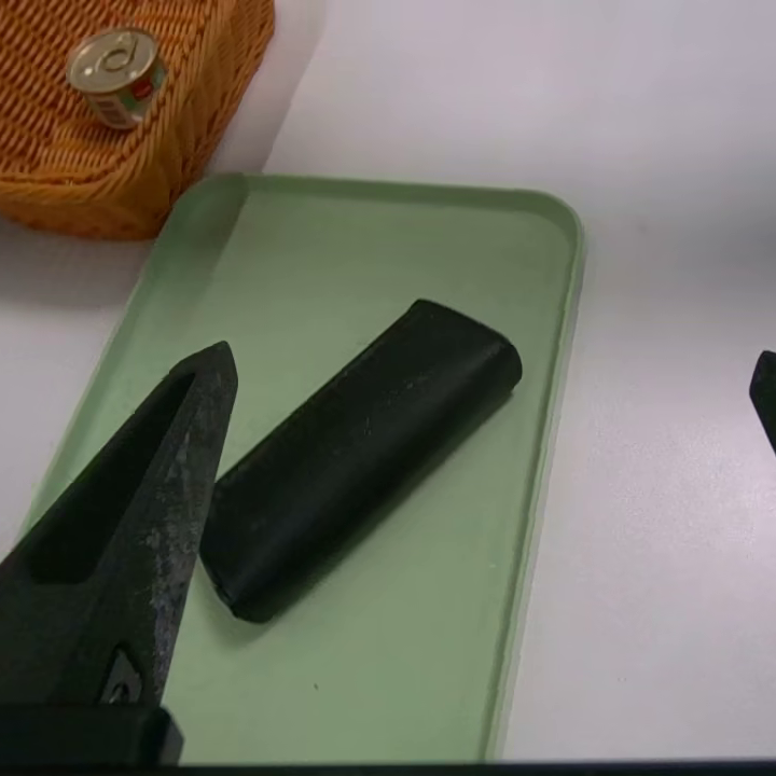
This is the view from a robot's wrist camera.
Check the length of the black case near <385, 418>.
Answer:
17.3 centimetres
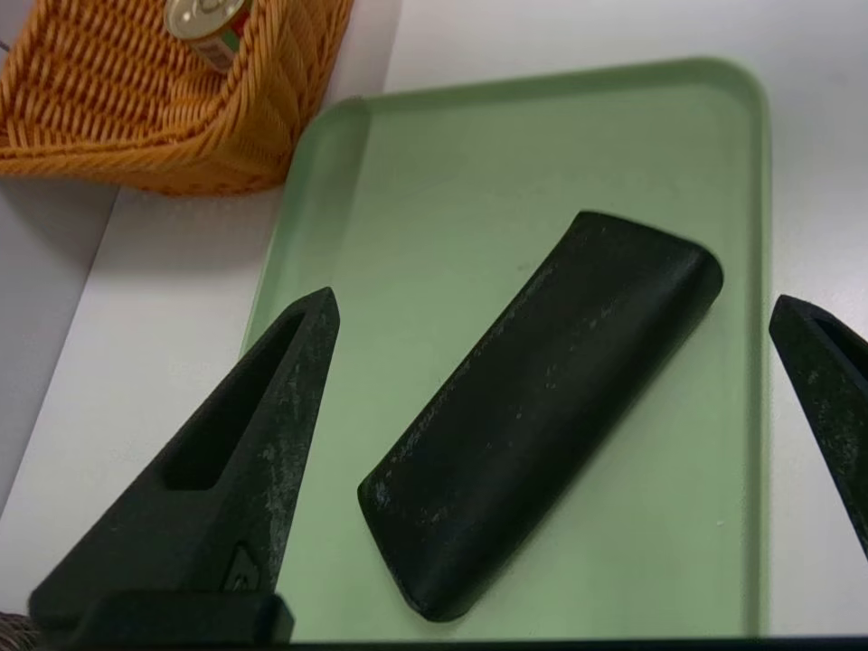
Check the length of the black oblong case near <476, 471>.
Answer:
17.4 centimetres
